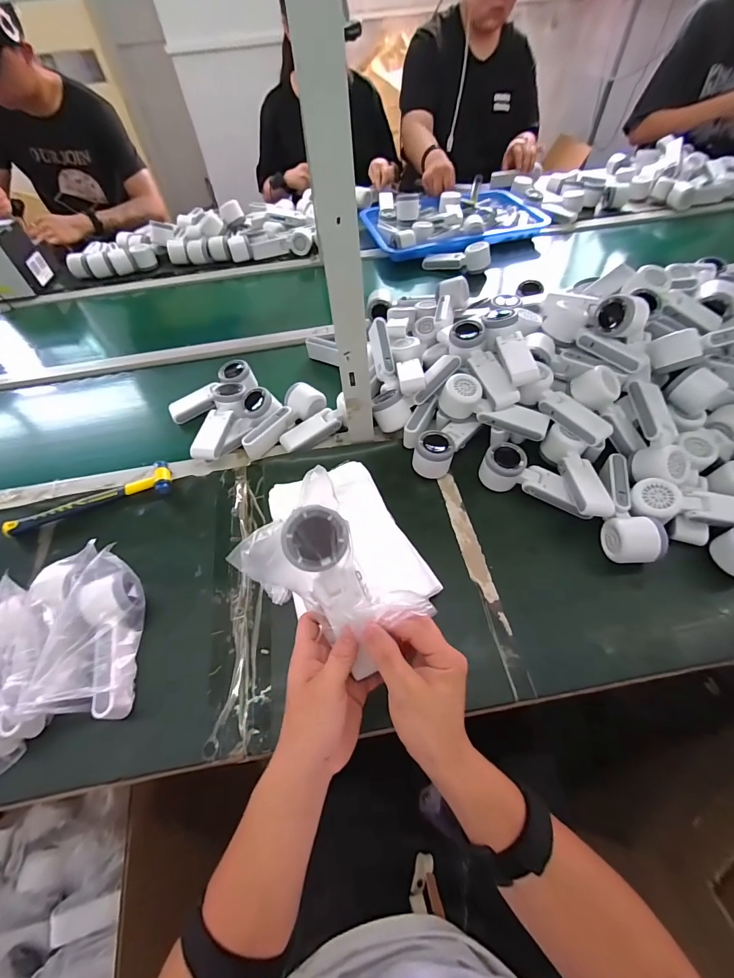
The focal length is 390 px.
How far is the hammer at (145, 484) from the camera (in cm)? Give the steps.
Edge pixels: (2, 531), (172, 474)
Physical span across the line of sight ≈ 28.3 cm
Apparent span = √((172 - 2)² + (531 - 474)²) = 179 px
Distance from the camera = focal length × physical span / apparent span = 390 × 28.3 / 179 = 61.7 cm
